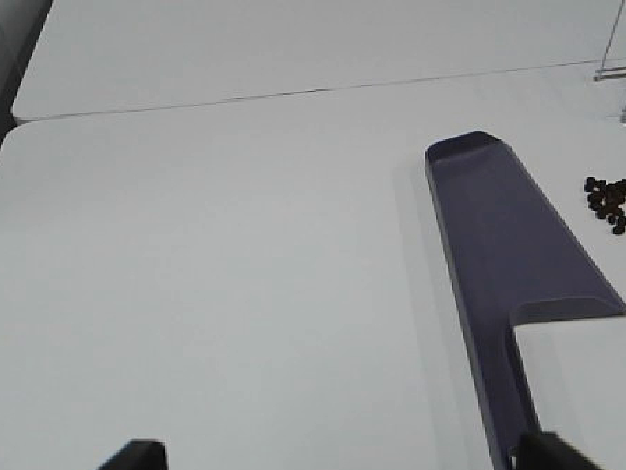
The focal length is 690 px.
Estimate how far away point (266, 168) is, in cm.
61.2
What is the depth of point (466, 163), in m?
0.598
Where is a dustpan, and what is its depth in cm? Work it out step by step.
Pixel: (508, 274)
Edge pixels: (461, 321), (612, 287)
Size in pixels = √((612 − 461)² + (321 − 287)²) = 155 px
Physical size ≈ 11.6 cm
Depth = focal length × physical size / size in pixels = 690 × 11.6 / 155 = 51.6 cm
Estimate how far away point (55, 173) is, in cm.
61.9
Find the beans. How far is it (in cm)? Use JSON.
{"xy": [615, 198], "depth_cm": 56.5}
